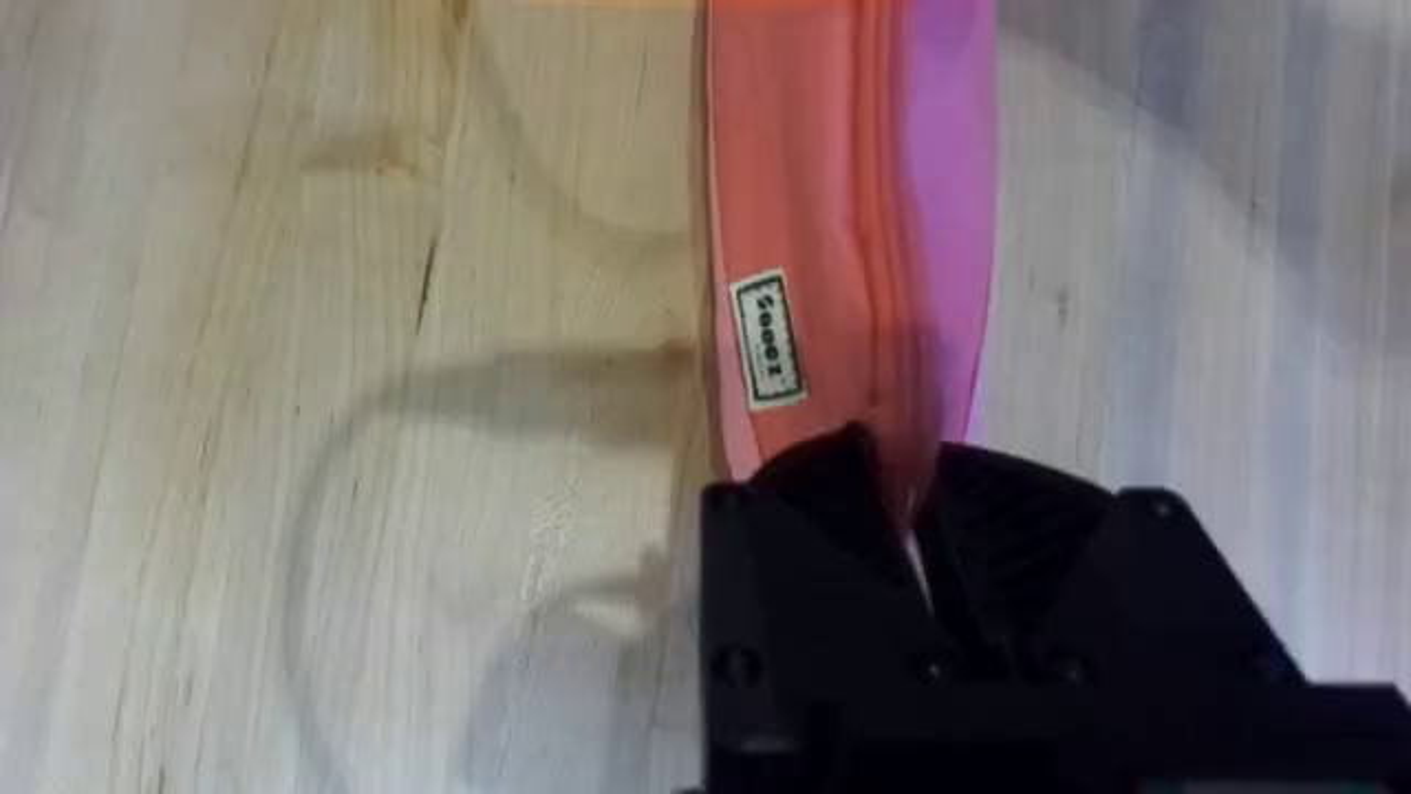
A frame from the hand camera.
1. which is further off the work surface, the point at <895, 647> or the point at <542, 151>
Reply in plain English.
The one that's higher is the point at <895, 647>.
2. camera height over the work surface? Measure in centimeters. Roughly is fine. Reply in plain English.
The camera is 26 centimeters above the work surface.
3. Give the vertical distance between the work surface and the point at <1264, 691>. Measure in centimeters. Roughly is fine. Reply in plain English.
Measured up from the work surface, the point at <1264, 691> is at 18 centimeters.
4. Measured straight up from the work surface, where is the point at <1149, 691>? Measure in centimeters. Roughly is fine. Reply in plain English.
Relative to the work surface, the height of the point at <1149, 691> is 18 centimeters.
